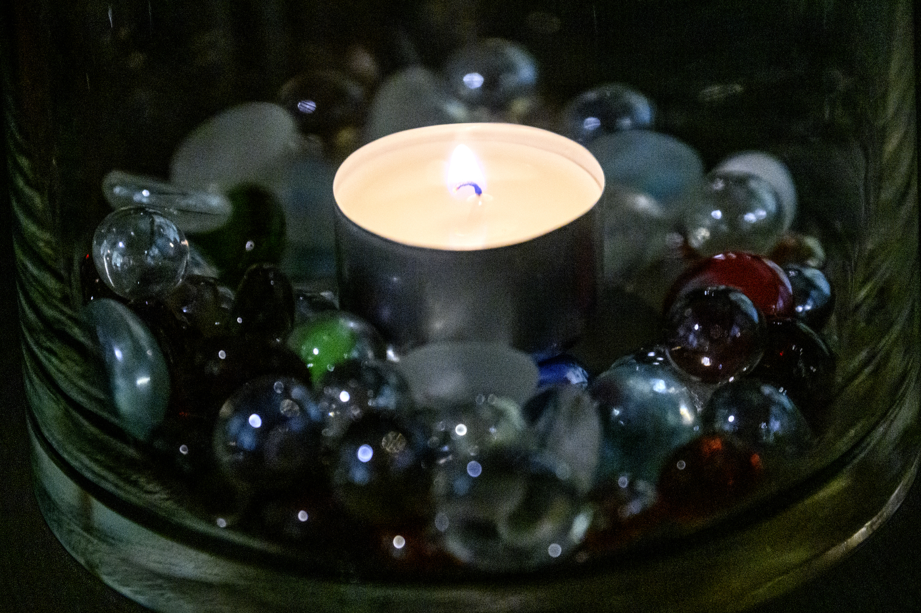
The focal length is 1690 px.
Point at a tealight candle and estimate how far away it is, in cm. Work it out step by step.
Location: (470, 235)
Edges: (337, 226), (597, 243)
Size in the image = sqrt((597 - 337)**2 + (243 - 226)**2) = 261 px
Actual size ~ 3.7 cm
Distance = focal length * actual size / size in the image = 1690 * 3.7 / 261 = 24.0 cm
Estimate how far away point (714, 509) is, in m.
0.199
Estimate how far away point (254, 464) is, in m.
0.198
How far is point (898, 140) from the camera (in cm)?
24.0
